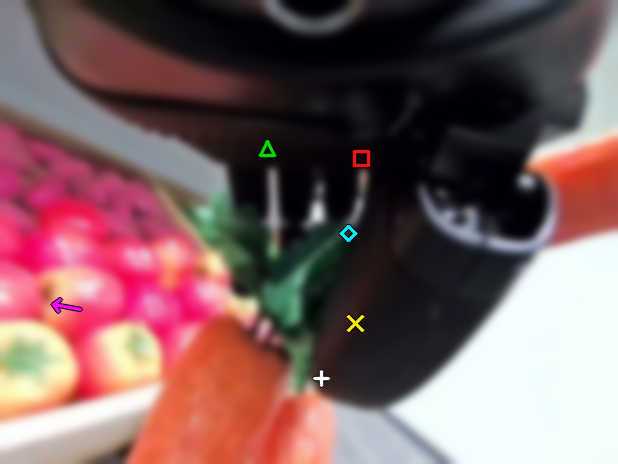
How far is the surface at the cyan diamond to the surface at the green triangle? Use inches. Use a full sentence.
Measured point to point, the surface at the cyan diamond and the surface at the green triangle are 1.6 inches apart.
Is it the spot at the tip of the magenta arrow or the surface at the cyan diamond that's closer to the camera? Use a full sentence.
Comparing how far the spot at the tip of the magenta arrow and the surface at the cyan diamond are from the camera, the nearer is the surface at the cyan diamond.
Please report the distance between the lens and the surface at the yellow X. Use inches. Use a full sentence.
The surface at the yellow X has a depth from the camera of 2.9 inches.
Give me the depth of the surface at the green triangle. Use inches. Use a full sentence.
The surface at the green triangle is at a depth of 2.9 inches.
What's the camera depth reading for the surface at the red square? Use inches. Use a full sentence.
From the viewpoint of this photo, the surface at the red square is 2.8 inches away.
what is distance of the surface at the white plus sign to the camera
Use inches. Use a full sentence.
In this image, the depth of the surface at the white plus sign is roughly 3.6 inches.
